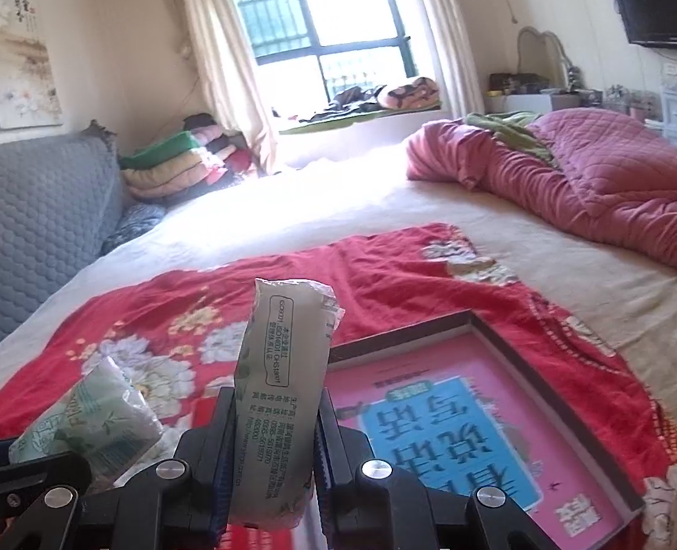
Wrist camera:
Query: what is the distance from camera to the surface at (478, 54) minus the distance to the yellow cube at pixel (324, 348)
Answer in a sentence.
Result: I can't spot any yellow cube.
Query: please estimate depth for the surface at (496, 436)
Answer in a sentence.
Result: From the lens, the surface at (496, 436) is about 28.5 centimeters away.
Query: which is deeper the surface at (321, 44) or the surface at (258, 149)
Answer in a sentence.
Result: Ranking the surface at (321, 44) and the surface at (258, 149) by depth, the farther comes out as the surface at (321, 44).
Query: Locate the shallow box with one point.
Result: (479, 328)
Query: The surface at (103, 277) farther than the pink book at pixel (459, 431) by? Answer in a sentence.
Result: The depth gap between the pink book at pixel (459, 431) and the farther surface at (103, 277) is 62.0 centimeters.
